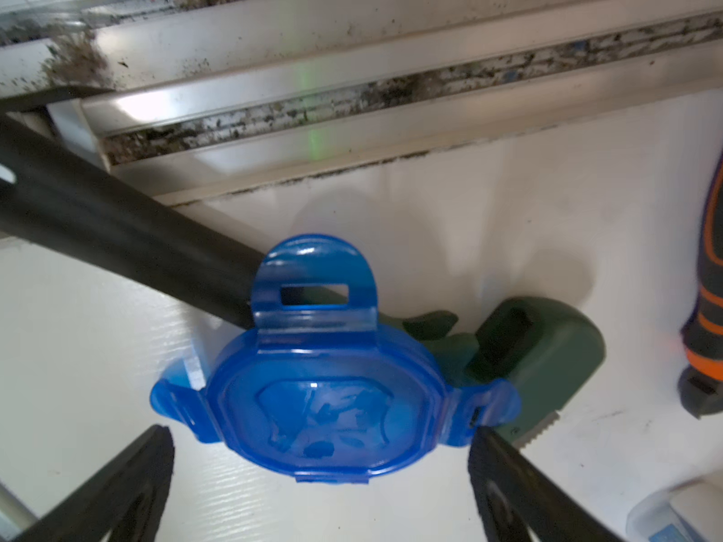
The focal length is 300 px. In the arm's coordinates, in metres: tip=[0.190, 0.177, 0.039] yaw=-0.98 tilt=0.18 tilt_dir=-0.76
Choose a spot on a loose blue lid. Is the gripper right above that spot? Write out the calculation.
Loose blue lid: pixel (325, 403)
Going straight down, the gripper lands at: (317, 421)
Gap right in the image ~ 0.002 m
Gap up in the image ~ 0.008 m
Image right, in the arm's axes = (cos(yaw), sin(yaw)) = (cos(-0.98), sin(-0.98)) = (0.557, -0.830)
Image up, in the arm's axes = (-sin(yaw), cos(yaw)) = (0.830, 0.557)
Move = gap right * image right + gap up * image up = 0.002 * (0.557, -0.830) + 0.008 * (0.830, 0.557) = (0.008, 0.003) m
New position = tip + move = (0.190, 0.177) + (0.008, 0.003) = (0.198, 0.180) m
Length of the move = sqrt(0.008**2 + 0.003**2) = 0.009 m
Lined up (within 0.02 m)? 0.009 < 0.02, so yes
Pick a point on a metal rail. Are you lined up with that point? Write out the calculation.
Metal rail: pixel (311, 107)
Going straight down, the gripper lands at: (317, 421)
Gap right in the image ~ 0.005 m
Gap up in the image ~ 0.090 m
Image right, in the arm's axes = (cos(yaw), sin(yaw)) = (cos(-0.98), sin(-0.98)) = (0.557, -0.830)
Image up, in the arm's axes = (-sin(yaw), cos(yaw)) = (0.830, 0.557)
Move = gap right * image right + gap up * image up = 0.005 * (0.557, -0.830) + 0.090 * (0.830, 0.557) = (0.077, 0.046) m
New position = tip + move = (0.190, 0.177) + (0.077, 0.046) = (0.267, 0.223) m
Length of the move = sqrt(0.077**2 + 0.046**2) = 0.090 m
Lined up (within 0.02 m)? 0.090 >= 0.02, so no
